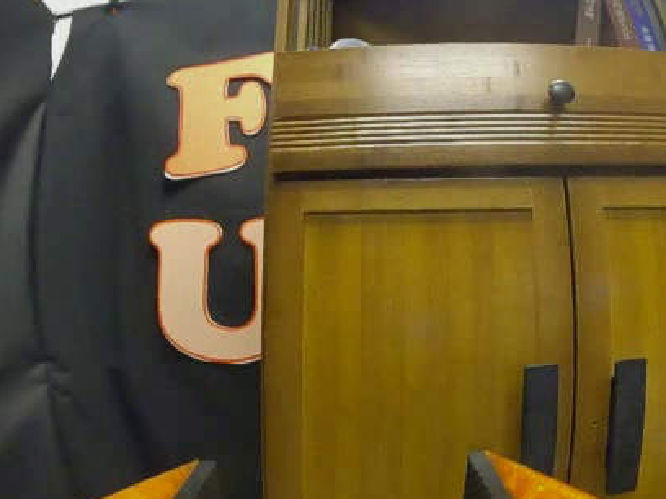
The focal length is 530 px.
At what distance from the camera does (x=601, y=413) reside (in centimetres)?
40.1

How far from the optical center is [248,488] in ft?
3.25

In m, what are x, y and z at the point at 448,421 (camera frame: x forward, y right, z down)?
(0.439, 0.103, 0.177)

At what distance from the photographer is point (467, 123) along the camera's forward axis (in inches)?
18.87

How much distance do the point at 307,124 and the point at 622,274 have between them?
13.40 inches

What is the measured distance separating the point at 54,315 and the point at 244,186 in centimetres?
49.8

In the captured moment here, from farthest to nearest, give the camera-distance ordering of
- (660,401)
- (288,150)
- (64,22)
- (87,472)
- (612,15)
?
(64,22)
(87,472)
(612,15)
(288,150)
(660,401)

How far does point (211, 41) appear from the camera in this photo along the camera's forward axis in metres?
1.13

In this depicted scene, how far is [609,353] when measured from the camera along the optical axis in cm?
40.9

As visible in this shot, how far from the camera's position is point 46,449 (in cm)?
84.4

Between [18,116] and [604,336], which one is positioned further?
[18,116]

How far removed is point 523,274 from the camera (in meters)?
0.46

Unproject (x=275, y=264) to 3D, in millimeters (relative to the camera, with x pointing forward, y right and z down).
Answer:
(475, -53, 16)

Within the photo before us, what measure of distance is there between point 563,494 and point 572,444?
1.169 feet

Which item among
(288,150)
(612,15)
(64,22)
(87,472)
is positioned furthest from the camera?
(64,22)

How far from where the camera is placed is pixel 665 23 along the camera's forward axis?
622 mm

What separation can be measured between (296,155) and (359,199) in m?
0.08

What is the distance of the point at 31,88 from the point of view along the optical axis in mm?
1007

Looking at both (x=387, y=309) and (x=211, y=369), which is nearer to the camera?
(x=387, y=309)

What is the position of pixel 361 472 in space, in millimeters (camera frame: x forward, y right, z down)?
(440, 26, 233)

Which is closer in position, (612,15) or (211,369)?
(612,15)

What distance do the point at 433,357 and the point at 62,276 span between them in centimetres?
83.6

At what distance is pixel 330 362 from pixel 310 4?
0.57 m
